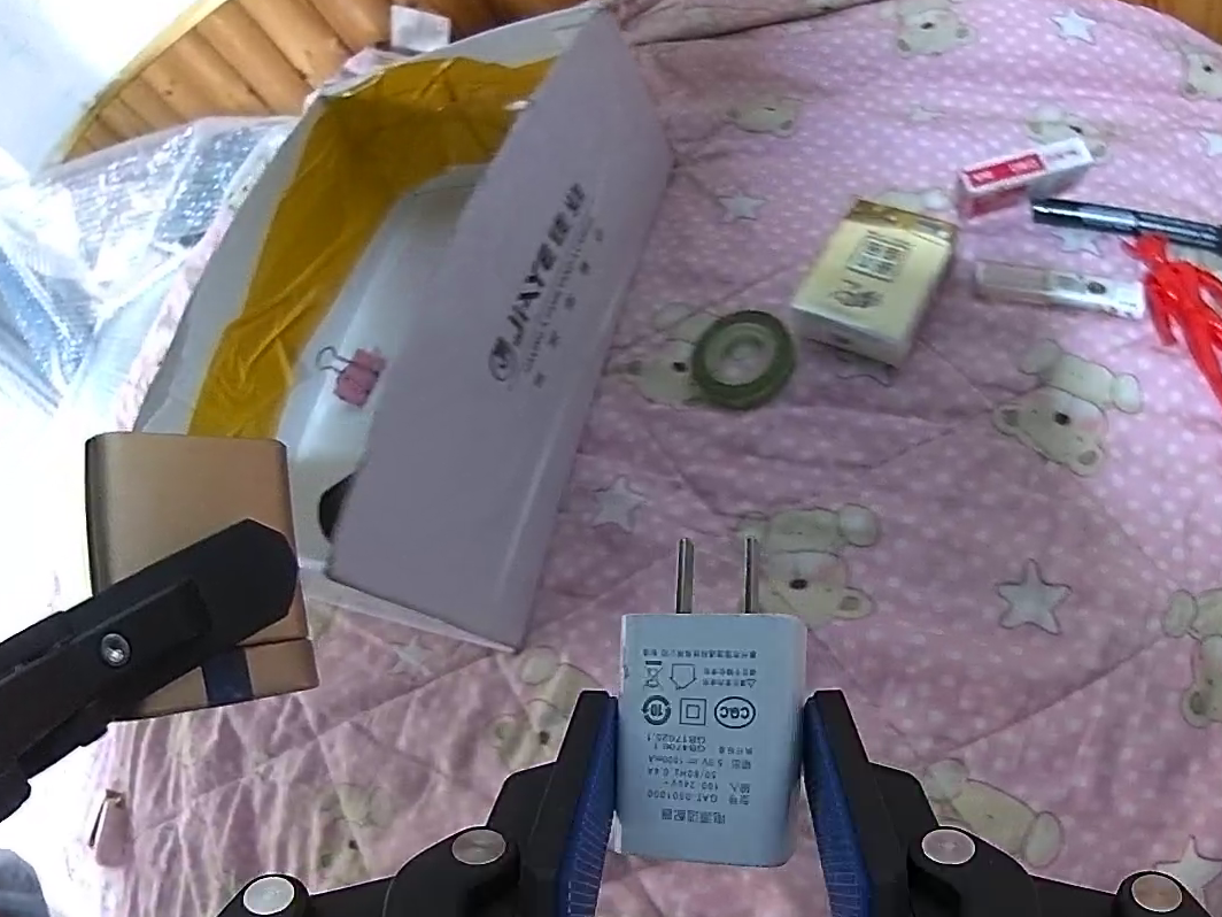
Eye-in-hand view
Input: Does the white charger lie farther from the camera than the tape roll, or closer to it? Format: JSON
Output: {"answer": "closer"}
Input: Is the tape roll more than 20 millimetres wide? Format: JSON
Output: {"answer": true}
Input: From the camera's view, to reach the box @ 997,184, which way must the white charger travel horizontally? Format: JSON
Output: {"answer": "right"}
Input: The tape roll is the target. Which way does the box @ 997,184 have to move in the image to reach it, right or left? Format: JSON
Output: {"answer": "left"}
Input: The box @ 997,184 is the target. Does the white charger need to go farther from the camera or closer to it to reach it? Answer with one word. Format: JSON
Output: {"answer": "farther"}
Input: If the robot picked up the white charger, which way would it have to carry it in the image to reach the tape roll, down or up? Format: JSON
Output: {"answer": "up"}
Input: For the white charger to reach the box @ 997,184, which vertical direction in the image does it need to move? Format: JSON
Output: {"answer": "up"}
